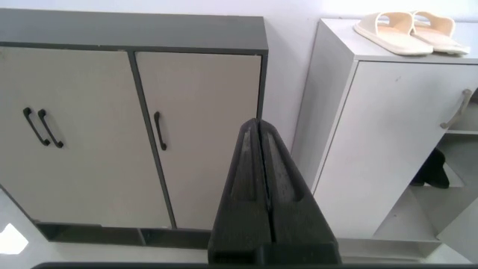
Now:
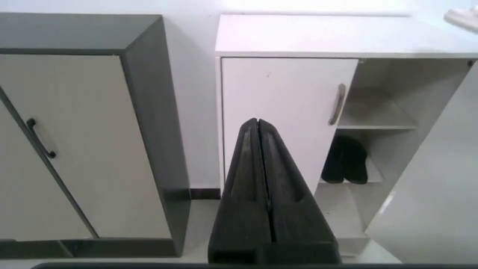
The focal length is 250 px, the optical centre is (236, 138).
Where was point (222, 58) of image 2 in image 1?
[359, 62]
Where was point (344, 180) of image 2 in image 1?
[425, 183]
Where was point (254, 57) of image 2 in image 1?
[389, 61]
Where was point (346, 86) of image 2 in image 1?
[472, 91]
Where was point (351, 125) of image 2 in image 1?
[449, 130]
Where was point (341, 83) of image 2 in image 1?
[466, 88]
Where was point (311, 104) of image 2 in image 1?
[429, 109]
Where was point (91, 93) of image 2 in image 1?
[223, 90]
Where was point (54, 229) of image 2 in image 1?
[137, 217]
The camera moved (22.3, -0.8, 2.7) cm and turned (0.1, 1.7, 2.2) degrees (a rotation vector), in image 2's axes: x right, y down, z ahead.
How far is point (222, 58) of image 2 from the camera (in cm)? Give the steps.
Same point in image 1: (359, 62)
Lens distortion: small
Corrected for the turn = (359, 62) rotated by (-0.1, -1.7, -2.2) degrees = (347, 59)
Disparity in x = 347 − 222 = 125 px
Pixels from centre = 347 − 236 = 111 px
Depth = (focal length × move right − pixels from centre × move ahead) / disparity = (250 × 22.3 − 111 × 2.7) / 125 = (5575 − 299.7) / 125 = 5275.3 / 125 = 42.2 cm
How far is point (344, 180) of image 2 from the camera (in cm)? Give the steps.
Same point in image 1: (425, 183)
Lens distortion: small
Corrected for the turn = (425, 183) rotated by (-0.1, -1.7, -2.2) degrees = (415, 175)
Disparity in x = 415 − 344 = 71 px
Pixels from centre = 415 − 236 = 179 px
Depth = (focal length × move right − pixels from centre × move ahead) / disparity = (250 × 22.3 − 179 × 2.7) / 71 = (5575 − 483.3) / 71 = 5091.7 / 71 = 71.7 cm
